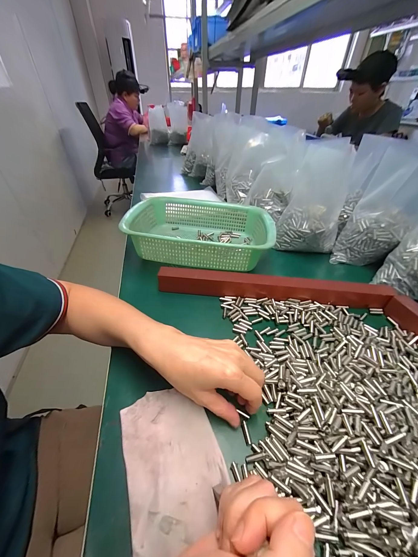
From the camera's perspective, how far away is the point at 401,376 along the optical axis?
0.907ft

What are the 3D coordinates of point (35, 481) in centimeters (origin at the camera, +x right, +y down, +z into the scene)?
(-24.6, 28.8, 31.1)

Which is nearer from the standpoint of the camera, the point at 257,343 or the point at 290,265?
the point at 257,343

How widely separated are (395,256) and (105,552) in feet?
1.79

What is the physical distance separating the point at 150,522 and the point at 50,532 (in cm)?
23.4

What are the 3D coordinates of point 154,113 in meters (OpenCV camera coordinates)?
(-0.357, -1.082, 1.442)

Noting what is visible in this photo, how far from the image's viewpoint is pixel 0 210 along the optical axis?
104.9cm

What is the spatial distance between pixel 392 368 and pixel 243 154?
2.231ft

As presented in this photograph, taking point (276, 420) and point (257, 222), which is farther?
point (257, 222)

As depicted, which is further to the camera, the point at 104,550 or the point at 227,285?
the point at 227,285

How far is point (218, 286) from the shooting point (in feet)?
1.26

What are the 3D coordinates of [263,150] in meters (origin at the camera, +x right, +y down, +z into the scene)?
(0.164, -0.383, 0.657)

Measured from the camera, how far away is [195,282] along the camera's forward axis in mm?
383

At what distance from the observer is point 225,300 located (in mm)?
385

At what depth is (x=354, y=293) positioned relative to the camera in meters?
0.37

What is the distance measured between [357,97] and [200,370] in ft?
5.15

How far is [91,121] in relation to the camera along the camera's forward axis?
1.97m

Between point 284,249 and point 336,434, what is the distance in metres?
0.38

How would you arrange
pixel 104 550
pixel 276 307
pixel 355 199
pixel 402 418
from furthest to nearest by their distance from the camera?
pixel 355 199 → pixel 276 307 → pixel 402 418 → pixel 104 550

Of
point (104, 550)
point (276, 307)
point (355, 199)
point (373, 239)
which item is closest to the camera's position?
point (104, 550)

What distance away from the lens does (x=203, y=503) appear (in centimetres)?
18.9

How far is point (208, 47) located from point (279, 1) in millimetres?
807

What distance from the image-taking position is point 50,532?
286 millimetres
